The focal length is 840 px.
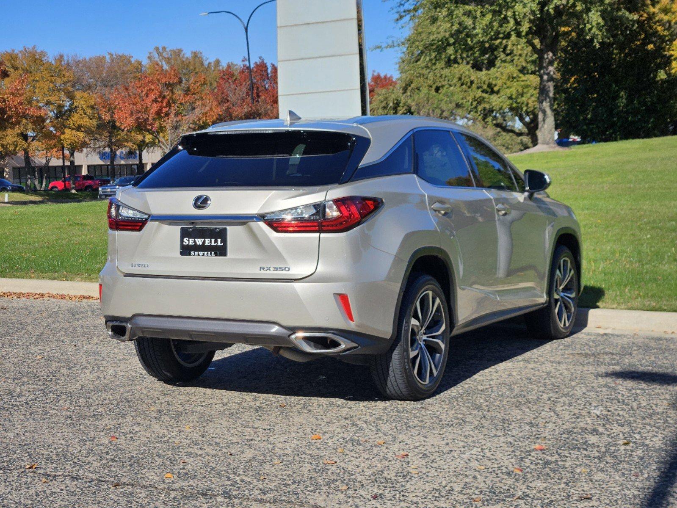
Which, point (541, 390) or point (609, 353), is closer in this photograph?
point (541, 390)

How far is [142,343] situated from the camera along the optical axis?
233 inches

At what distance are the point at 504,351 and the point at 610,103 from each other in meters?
41.1

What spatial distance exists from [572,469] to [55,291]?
321 inches

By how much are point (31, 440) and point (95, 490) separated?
3.31ft

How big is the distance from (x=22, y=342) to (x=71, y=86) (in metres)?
57.6

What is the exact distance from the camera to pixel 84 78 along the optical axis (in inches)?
2562

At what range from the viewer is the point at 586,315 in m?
8.38

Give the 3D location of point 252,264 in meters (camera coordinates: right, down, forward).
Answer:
(-0.50, 0.06, 4.85)

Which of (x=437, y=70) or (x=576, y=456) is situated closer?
(x=576, y=456)

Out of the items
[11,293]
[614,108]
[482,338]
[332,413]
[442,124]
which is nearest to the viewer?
[332,413]

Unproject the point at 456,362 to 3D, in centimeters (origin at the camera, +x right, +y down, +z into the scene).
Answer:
(96, 88, 683)

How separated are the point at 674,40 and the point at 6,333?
49.5m

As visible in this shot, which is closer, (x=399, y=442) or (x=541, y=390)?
(x=399, y=442)

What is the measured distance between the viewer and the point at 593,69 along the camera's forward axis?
4619 cm

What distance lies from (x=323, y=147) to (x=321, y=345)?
3.96 feet

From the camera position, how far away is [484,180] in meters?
6.58

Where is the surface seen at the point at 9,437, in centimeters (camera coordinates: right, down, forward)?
(-190, 106, 486)

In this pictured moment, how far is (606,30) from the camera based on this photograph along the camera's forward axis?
111 feet

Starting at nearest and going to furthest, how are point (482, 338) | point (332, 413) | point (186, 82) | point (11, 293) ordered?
point (332, 413)
point (482, 338)
point (11, 293)
point (186, 82)

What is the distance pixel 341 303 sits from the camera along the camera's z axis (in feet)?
15.6

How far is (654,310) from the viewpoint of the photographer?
8.34 metres

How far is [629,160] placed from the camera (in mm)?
27484
